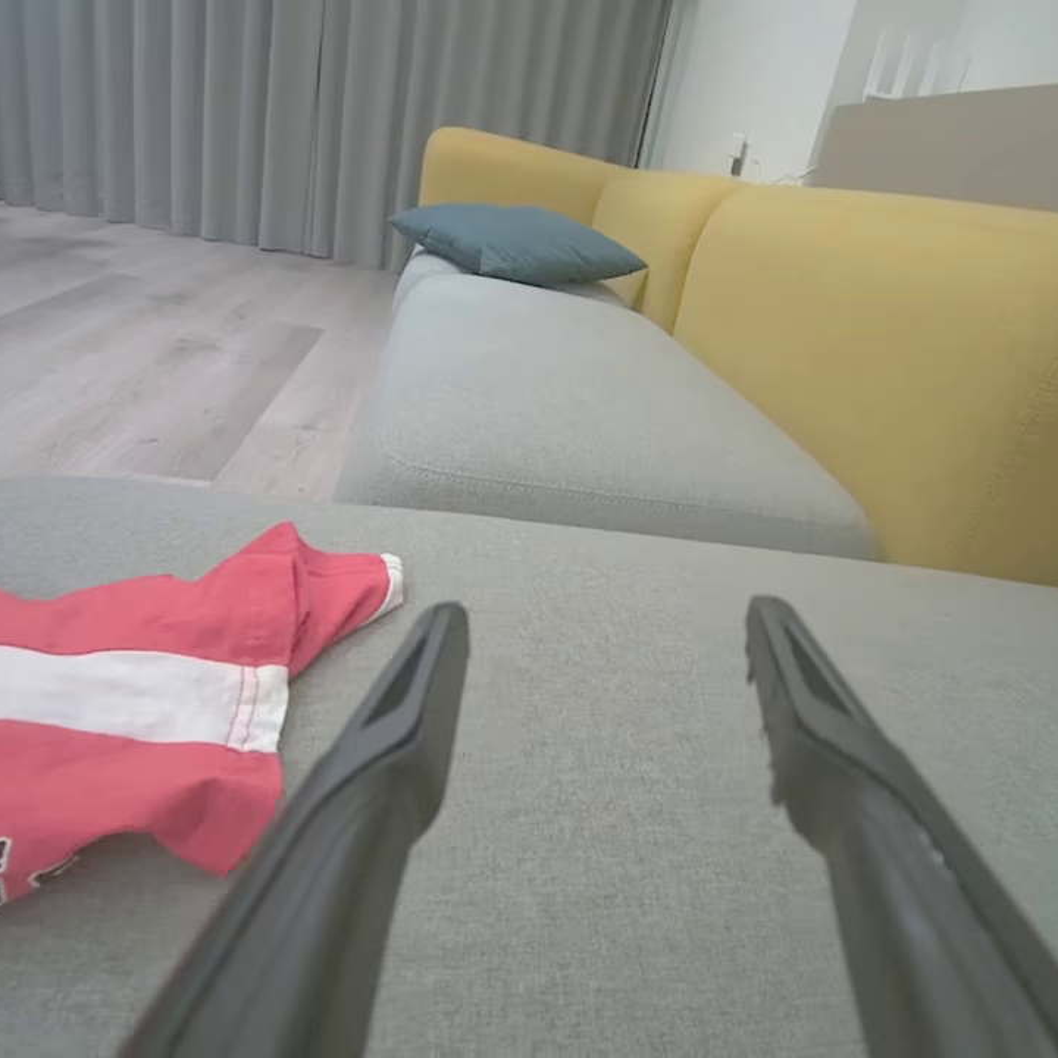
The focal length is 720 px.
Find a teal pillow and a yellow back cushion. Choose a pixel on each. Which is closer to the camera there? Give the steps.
Teal pillow: at (522, 244), depth: about 164.4 cm
Yellow back cushion: at (1005, 357), depth: about 69.3 cm
Comparison: 69.3 < 164.4
Closer: yellow back cushion
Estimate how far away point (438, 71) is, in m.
3.177
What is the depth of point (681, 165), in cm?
277.7
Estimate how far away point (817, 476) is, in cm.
83.6
